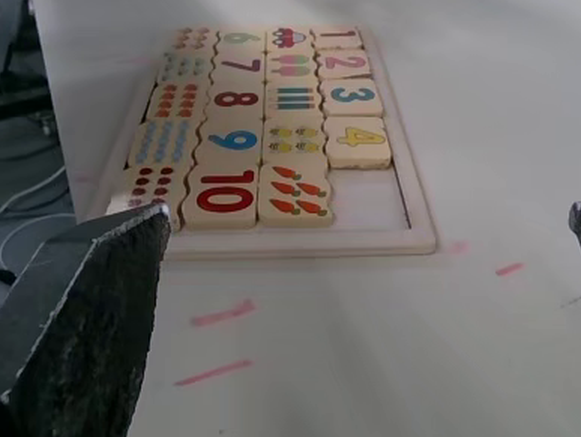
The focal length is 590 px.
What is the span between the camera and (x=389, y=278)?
0.20 meters

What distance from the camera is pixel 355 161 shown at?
0.844 ft

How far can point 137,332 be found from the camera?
0.09 meters

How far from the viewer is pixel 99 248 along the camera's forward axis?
7.5 cm

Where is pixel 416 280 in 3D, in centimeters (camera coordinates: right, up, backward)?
(4.4, -2.1, -20.5)

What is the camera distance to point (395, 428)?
16.3 centimetres

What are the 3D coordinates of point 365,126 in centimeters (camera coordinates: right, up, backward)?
(3.6, 4.3, -27.8)

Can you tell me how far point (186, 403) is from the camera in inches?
6.70

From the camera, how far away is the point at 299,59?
33.7 centimetres

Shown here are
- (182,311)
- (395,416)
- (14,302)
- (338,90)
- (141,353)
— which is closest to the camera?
(14,302)

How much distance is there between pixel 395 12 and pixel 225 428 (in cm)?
32.5

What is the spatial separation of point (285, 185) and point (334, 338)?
7.7 cm

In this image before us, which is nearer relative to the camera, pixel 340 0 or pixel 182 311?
pixel 182 311

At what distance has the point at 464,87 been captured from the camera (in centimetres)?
31.6

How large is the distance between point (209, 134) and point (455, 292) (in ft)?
0.44

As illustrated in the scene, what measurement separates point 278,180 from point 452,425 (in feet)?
0.39

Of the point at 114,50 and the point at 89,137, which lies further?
the point at 114,50

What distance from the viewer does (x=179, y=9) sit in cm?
40.2

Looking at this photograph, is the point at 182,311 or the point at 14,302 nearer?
the point at 14,302

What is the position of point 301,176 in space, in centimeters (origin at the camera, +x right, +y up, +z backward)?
(0.5, 1.7, -24.7)

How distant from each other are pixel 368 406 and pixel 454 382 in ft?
0.09

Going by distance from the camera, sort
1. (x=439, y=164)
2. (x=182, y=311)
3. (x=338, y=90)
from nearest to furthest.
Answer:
(x=182, y=311)
(x=439, y=164)
(x=338, y=90)

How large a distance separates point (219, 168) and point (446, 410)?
5.36 inches
